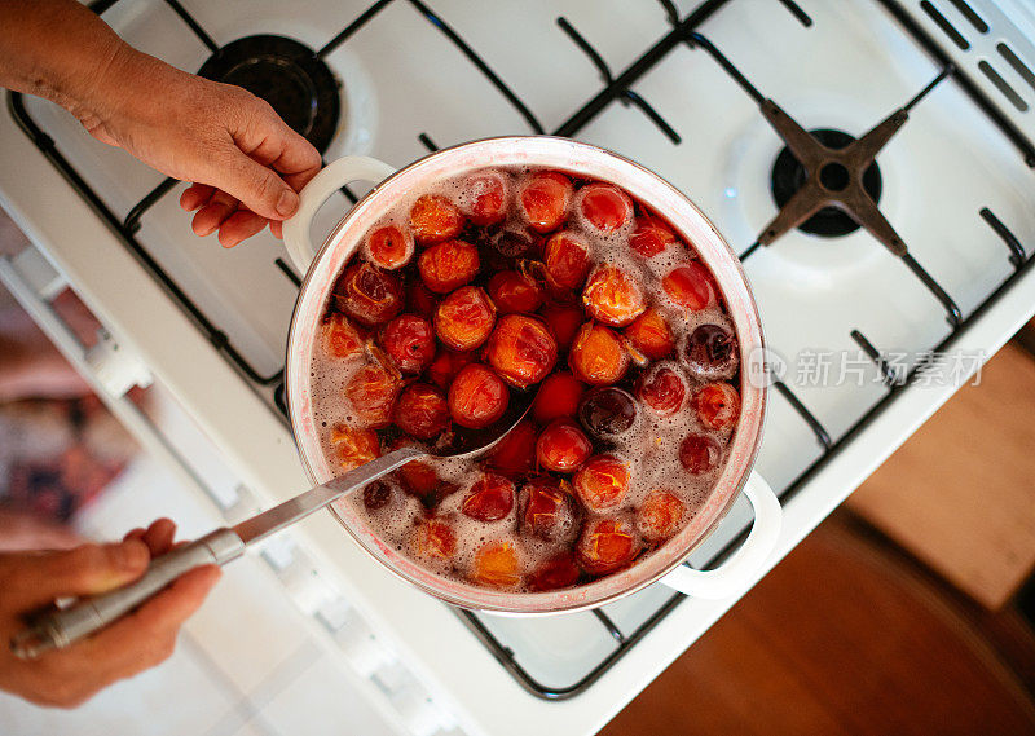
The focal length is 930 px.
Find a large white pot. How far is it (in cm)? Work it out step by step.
Pixel: (582, 167)
Endpoints: (318, 175), (761, 563)
Apparent size = √((761 - 318)² + (563 - 175)²) = 589 px
True size ≈ 33.6 cm
Distance = focal length × true size / apparent size = 930 × 33.6 / 589 = 53.1 cm
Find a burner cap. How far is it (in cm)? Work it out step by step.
Pixel: (282, 82)
Endpoints: (225, 45), (337, 117)
Apparent size = √((337 - 225)² + (117 - 45)²) = 133 px
True size ≈ 8.7 cm
Distance = focal length × true size / apparent size = 930 × 8.7 / 133 = 60.8 cm
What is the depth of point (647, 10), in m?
0.63
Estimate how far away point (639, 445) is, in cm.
57.5
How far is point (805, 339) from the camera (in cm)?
61.7
